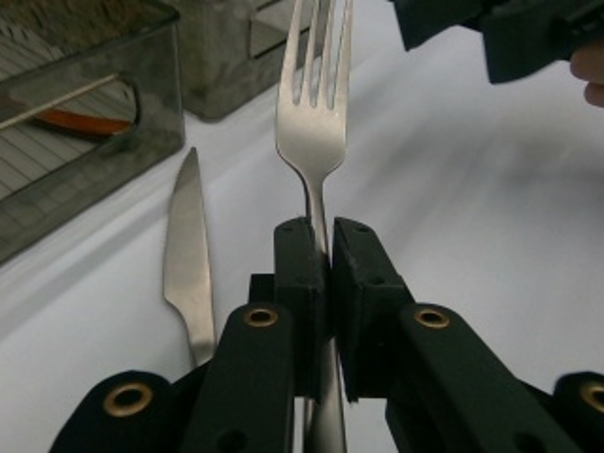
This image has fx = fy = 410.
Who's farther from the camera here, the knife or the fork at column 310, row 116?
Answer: The knife
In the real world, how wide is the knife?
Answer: About 19 millimeters
